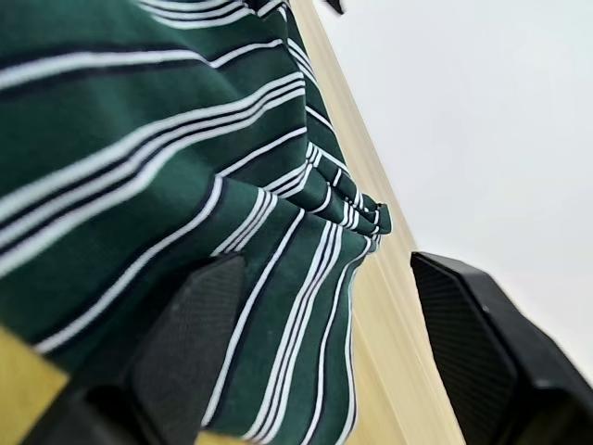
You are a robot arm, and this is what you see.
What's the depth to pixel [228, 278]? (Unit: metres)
0.081 metres

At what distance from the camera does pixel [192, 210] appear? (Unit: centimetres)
8.9 centimetres

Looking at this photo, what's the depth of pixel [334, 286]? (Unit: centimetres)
14.9 centimetres

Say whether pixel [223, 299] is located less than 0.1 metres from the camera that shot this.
yep

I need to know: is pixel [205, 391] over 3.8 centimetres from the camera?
yep

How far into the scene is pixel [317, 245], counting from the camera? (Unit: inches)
5.4 inches

